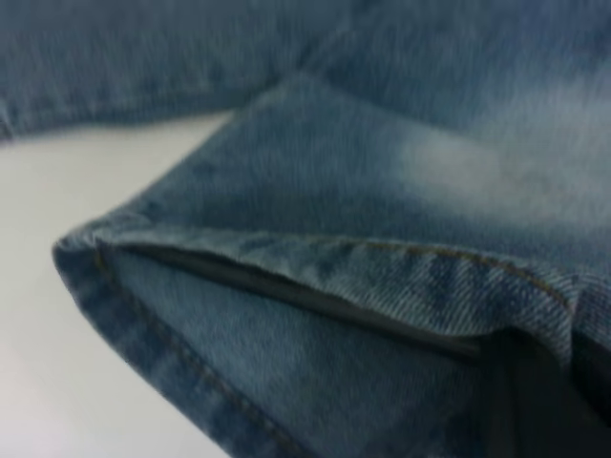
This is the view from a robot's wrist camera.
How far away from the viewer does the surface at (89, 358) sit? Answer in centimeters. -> Roughly 28.4cm.
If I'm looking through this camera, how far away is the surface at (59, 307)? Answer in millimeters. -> 283mm, roughly.
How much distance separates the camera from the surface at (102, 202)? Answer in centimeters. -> Around 28.5cm.
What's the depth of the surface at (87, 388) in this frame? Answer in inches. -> 11.2in from the camera.
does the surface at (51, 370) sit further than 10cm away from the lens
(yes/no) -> Yes.
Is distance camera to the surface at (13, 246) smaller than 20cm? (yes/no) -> No.
